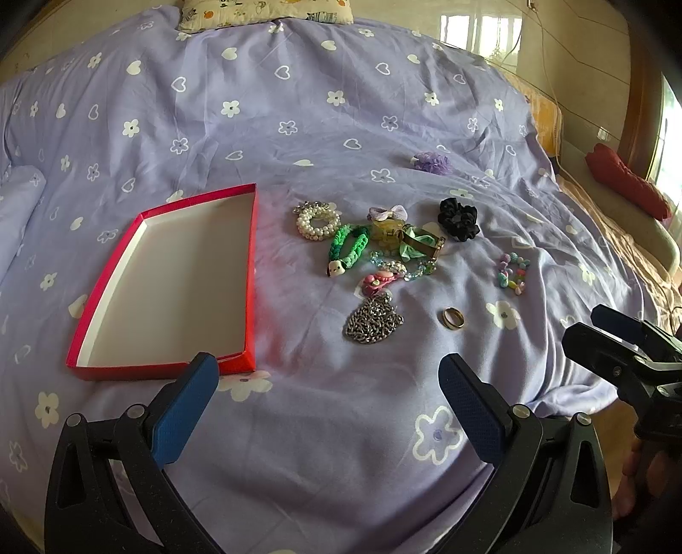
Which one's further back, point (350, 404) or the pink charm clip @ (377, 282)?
The pink charm clip @ (377, 282)
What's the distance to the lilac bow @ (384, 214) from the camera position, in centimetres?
Roughly 30.3 centimetres
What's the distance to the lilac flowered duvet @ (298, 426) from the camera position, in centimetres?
Roughly 14.1 centimetres
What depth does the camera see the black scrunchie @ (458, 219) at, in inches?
Roughly 12.8 inches
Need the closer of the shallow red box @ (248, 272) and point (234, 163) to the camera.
The shallow red box @ (248, 272)
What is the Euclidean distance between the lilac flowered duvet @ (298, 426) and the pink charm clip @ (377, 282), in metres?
Roughly 0.153 metres
